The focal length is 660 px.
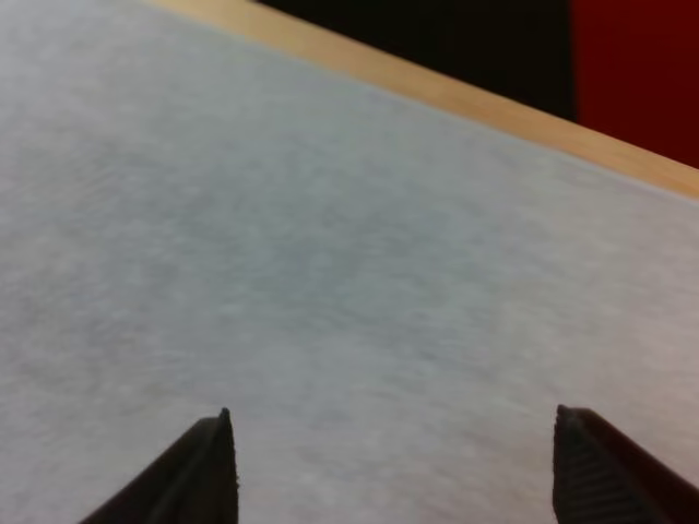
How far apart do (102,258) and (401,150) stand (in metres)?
0.223

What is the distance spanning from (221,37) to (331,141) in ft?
0.457

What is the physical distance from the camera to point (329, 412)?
396 mm

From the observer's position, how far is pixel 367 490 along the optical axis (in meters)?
0.375

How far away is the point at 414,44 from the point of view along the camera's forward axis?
57.2 cm

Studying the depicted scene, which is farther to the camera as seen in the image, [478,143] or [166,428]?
[478,143]

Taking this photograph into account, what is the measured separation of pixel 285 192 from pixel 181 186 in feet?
0.240

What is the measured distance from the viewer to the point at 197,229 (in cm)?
45.4

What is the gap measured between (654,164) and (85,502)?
44.0 centimetres

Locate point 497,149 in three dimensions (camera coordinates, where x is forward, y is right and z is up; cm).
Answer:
(49.7, 10.4, 9.2)

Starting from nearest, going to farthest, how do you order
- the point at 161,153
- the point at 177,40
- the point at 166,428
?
the point at 166,428 → the point at 161,153 → the point at 177,40

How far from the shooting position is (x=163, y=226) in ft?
1.493

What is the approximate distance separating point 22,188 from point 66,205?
0.036 m

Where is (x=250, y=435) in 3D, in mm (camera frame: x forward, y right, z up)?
(388, -62, -95)

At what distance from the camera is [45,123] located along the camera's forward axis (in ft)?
1.624

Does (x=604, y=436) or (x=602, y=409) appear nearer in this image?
(x=604, y=436)

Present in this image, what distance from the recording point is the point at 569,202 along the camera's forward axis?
0.475 metres

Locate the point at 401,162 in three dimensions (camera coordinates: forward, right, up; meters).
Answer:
(0.488, 0.032, 0.081)

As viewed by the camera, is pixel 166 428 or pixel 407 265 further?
pixel 407 265

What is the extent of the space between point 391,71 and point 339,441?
0.299m

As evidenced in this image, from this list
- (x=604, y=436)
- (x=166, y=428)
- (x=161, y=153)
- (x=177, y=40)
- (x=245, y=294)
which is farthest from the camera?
(x=177, y=40)

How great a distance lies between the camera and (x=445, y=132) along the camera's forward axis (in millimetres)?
503

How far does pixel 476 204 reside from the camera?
0.472 m
